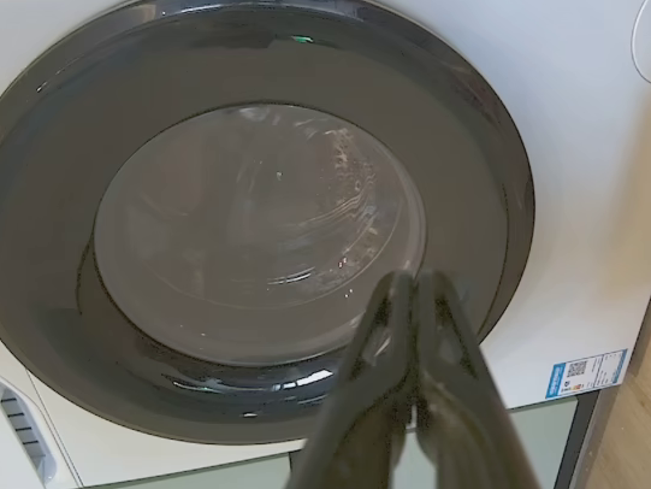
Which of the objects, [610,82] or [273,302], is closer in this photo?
[610,82]

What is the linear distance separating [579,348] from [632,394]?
0.559ft

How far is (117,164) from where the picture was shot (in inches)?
19.37

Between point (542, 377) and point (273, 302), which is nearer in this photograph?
point (273, 302)

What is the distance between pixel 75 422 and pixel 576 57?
2.002ft

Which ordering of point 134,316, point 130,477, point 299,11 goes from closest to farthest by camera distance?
point 299,11 → point 134,316 → point 130,477

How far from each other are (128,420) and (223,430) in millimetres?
92

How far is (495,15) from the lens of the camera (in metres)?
0.46

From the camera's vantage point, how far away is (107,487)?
28.93 inches

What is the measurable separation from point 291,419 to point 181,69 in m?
0.39

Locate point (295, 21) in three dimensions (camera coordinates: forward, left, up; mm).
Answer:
(406, 21, 155)

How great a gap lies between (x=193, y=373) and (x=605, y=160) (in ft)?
1.52

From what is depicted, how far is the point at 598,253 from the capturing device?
0.63 meters

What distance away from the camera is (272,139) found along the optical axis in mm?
516

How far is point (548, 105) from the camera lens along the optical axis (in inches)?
20.07

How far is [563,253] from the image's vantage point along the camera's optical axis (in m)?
0.62

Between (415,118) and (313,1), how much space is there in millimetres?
127

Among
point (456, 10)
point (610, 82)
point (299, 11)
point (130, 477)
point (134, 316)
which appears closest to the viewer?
point (299, 11)

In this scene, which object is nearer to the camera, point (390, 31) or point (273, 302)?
point (390, 31)

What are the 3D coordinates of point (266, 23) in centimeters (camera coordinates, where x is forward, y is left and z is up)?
(40.6, 4.1, 15.2)

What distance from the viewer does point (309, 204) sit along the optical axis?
0.56 metres

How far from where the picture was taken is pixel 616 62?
19.44 inches

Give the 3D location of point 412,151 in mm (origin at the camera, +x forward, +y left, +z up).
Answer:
(499, -73, 80)
